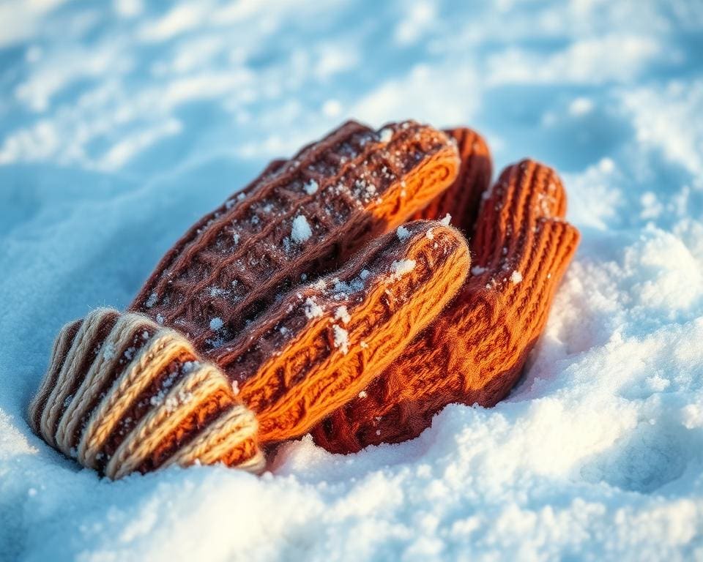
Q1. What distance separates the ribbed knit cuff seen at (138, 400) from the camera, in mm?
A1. Close to 452 mm.

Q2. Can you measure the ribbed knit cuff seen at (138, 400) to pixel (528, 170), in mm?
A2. Estimated: 290 mm.

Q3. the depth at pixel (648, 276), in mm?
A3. It's about 570 mm away.

